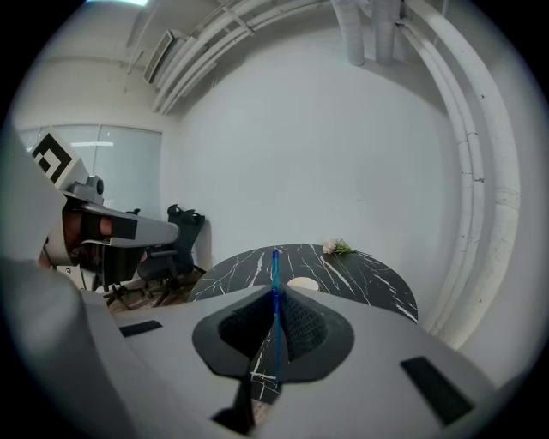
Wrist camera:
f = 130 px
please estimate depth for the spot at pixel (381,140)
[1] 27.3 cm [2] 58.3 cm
2
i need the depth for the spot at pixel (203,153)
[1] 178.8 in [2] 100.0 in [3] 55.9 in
3
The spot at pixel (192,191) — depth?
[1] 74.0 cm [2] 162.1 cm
2
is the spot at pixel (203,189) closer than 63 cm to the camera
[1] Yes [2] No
2
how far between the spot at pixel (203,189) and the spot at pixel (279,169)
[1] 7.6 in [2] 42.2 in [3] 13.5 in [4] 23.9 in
2
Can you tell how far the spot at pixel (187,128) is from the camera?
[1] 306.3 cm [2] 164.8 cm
2
